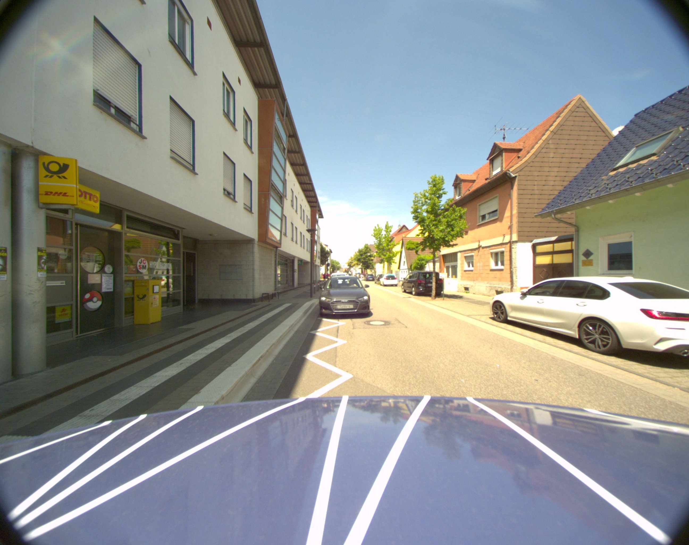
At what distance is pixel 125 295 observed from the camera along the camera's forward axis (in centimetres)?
640

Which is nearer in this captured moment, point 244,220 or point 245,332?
point 245,332

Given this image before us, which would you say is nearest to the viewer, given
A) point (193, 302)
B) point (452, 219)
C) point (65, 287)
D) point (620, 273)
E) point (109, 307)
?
point (65, 287)

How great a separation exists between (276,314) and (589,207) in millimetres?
11696

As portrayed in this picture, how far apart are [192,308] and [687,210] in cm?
1696

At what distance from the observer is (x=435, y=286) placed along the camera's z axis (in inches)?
565

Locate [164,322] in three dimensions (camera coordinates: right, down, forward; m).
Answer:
(-5.68, 1.48, 7.57)

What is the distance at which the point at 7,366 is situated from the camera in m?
3.16

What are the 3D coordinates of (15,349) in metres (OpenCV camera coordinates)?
(-4.39, 0.99, 3.22)

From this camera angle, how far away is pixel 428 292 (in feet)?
51.3

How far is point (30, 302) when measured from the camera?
332cm

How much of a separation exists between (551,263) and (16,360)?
17.2m

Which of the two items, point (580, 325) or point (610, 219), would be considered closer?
point (580, 325)

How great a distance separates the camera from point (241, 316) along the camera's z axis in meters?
8.58

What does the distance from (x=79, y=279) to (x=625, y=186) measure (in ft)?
49.5

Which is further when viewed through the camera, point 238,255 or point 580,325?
point 238,255

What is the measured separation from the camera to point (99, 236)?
5637 mm

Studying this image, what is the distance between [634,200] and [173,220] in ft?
44.2

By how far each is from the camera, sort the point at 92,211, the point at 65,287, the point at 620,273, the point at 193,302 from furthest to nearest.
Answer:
the point at 193,302
the point at 620,273
the point at 65,287
the point at 92,211

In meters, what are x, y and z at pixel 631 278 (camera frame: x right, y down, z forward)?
(9.48, 0.10, 8.02)

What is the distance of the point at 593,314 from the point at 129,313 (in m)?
10.7

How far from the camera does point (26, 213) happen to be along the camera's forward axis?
329 cm

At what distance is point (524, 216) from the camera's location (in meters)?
12.9
